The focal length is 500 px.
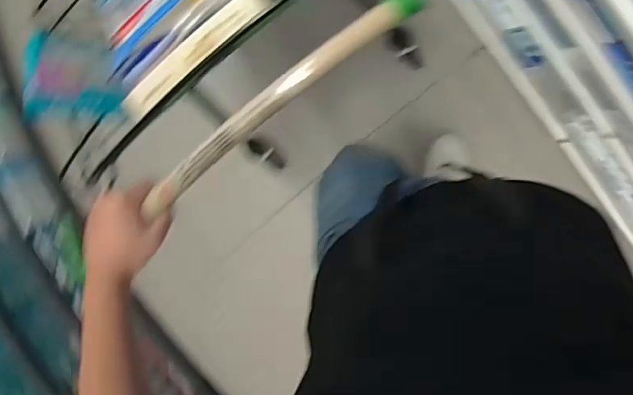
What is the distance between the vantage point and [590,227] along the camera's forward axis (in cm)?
45.3

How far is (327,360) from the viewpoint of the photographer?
57.4cm

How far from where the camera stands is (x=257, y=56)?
1.30 metres

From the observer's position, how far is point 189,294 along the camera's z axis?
5.080 feet

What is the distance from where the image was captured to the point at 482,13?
1080mm

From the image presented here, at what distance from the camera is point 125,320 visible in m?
0.49

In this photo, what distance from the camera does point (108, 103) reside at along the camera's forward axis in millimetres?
653

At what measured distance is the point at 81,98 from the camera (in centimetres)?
66.0
